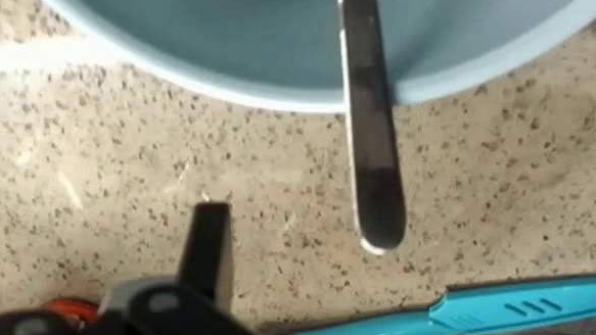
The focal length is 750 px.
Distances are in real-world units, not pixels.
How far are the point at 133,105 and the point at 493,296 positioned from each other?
0.183 meters

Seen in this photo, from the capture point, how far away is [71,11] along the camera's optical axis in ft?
0.624

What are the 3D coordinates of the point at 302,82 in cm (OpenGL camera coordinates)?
(0.1, 2.3, -20.5)

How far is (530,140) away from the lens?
29.7cm

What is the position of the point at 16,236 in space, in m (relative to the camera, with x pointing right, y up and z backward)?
(-0.137, -0.034, -0.366)

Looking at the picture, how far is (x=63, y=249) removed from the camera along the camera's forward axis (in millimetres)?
369

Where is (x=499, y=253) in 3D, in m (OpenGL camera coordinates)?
(0.091, -0.039, -0.338)

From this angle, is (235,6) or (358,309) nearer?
(235,6)

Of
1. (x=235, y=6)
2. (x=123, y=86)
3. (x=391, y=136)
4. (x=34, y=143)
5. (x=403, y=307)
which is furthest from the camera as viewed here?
(x=403, y=307)

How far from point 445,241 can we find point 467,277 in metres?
0.025

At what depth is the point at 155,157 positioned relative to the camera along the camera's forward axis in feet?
1.068

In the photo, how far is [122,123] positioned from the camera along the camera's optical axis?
1.035 feet

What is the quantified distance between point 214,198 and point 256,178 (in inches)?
0.94

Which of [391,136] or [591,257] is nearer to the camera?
[391,136]

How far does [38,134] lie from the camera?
325mm

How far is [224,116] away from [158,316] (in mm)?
200

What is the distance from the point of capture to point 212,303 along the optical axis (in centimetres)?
11.8

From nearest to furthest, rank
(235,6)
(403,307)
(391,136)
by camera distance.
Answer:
(391,136)
(235,6)
(403,307)

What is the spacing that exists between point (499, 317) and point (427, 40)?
0.196 metres

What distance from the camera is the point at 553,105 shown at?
0.286m

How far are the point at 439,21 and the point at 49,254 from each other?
0.249m

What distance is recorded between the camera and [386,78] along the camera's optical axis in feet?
0.636

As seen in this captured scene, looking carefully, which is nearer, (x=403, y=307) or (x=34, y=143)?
(x=34, y=143)
